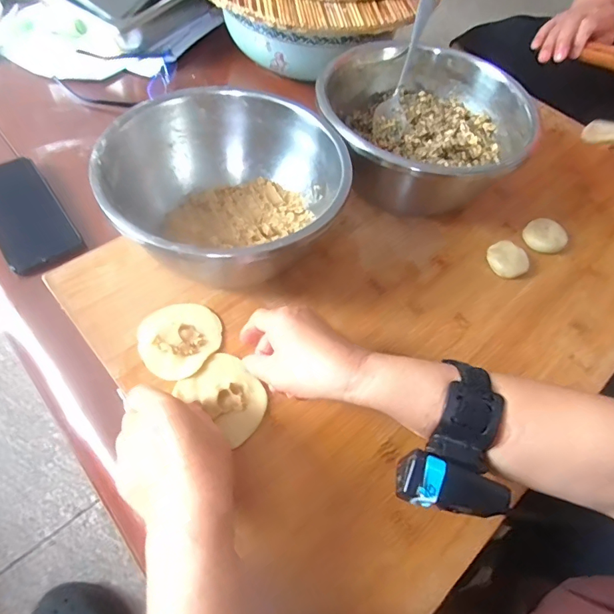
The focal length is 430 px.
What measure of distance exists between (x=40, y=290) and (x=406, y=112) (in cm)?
48.0

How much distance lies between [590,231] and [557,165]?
5.11 inches

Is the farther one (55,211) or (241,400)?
(55,211)

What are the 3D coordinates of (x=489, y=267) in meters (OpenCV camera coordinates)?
(0.206, -0.045, 0.487)

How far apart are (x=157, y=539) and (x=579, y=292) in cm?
47.6

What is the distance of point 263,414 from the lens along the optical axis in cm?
37.7

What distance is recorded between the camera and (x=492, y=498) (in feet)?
0.94

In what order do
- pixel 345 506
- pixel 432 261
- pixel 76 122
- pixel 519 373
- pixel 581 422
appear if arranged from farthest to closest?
pixel 76 122
pixel 432 261
pixel 519 373
pixel 345 506
pixel 581 422

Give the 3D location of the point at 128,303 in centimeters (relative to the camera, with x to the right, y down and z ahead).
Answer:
(-17.5, -0.3, 42.2)

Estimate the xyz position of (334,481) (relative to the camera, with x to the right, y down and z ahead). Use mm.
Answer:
(23, 142, 350)

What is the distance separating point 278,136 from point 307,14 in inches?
7.70

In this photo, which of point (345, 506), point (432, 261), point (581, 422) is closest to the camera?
point (581, 422)

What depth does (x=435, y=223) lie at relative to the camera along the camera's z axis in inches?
20.73

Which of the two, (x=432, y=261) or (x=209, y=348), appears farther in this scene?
(x=432, y=261)

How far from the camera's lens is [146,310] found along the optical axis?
0.42 m

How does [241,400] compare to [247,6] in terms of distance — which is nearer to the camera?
[241,400]

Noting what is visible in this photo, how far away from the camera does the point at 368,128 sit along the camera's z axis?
56.7cm

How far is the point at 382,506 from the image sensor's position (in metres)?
0.34

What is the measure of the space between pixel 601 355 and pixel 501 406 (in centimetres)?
23.2

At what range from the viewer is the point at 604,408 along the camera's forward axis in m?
0.28

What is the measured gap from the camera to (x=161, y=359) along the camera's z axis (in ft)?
1.28

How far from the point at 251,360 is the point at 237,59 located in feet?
1.77

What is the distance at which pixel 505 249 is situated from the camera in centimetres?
48.4
